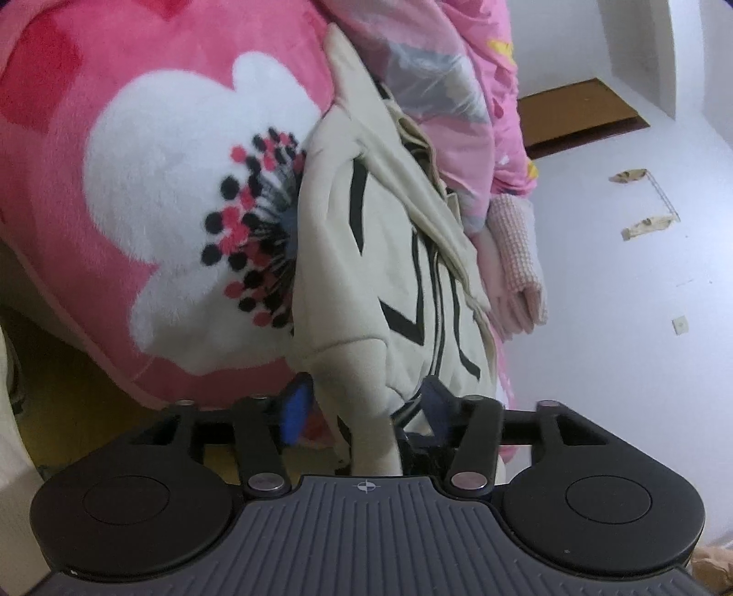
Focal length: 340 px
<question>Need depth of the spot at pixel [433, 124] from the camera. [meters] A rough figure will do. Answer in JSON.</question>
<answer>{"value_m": 0.54}</answer>
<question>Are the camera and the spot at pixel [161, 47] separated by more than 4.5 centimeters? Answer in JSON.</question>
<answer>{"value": true}</answer>
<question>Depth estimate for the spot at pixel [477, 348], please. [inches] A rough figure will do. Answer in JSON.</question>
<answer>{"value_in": 18}</answer>
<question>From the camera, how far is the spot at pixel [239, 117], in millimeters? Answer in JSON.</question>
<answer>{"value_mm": 144}</answer>
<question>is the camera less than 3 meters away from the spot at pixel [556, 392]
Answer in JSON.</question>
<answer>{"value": true}</answer>
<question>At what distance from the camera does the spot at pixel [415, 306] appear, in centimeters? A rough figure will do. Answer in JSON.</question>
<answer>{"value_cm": 29}</answer>
